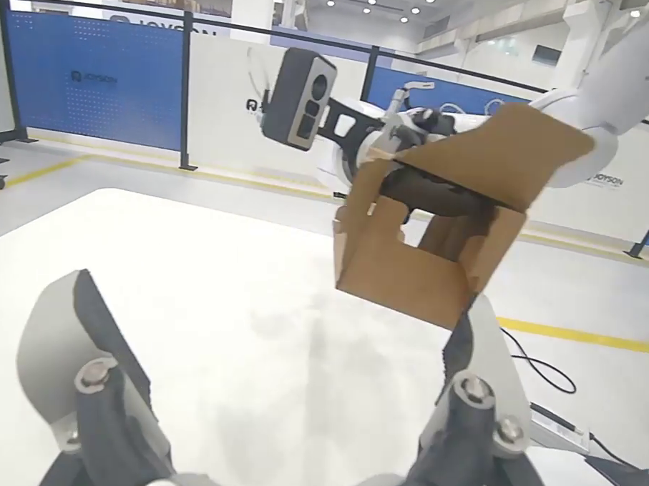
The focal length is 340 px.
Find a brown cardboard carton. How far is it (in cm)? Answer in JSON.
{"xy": [504, 159], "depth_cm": 14.3}
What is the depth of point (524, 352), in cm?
150.3
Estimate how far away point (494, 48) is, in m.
4.882
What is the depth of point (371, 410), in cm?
32.8
